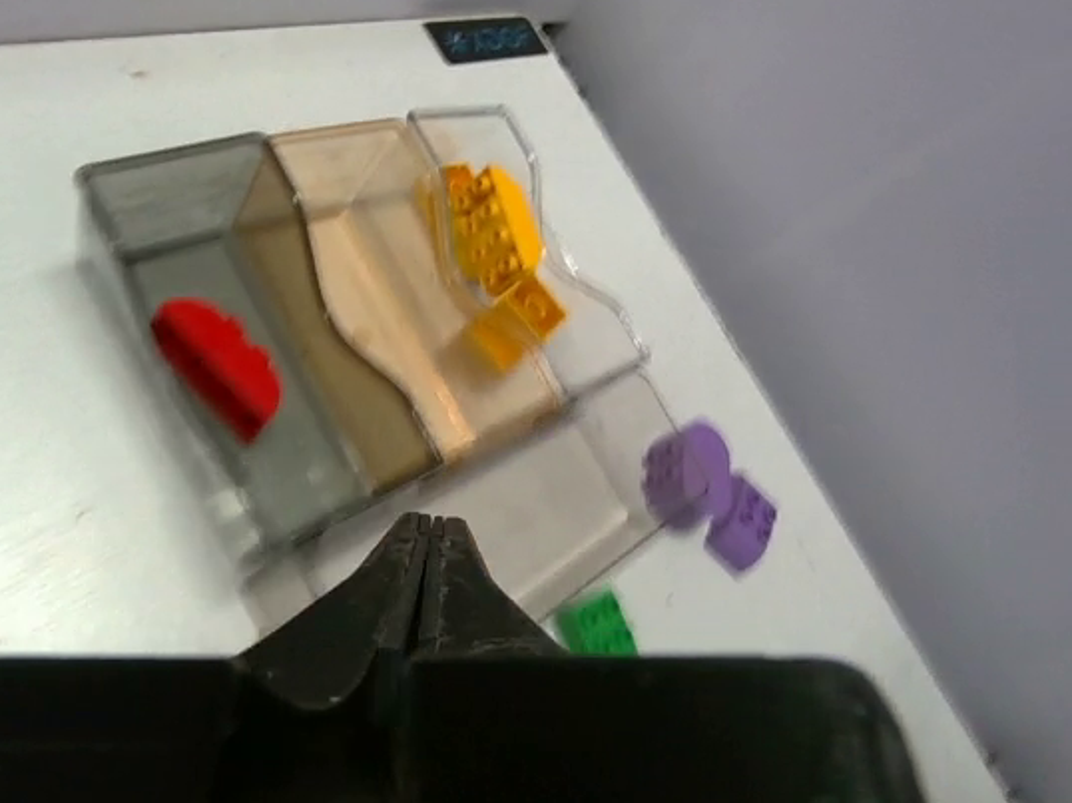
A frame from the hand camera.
quick one: does the green lego at pixel 590,628 move right or left to get to the red lego at pixel 206,345?
Answer:
Left
Up or down: where is the green lego at pixel 590,628 in the image relative to the red lego at pixel 206,345?
Answer:
Down
Is the red lego at pixel 206,345 slimmer than 2 cm? (yes/no)
Answer:
No
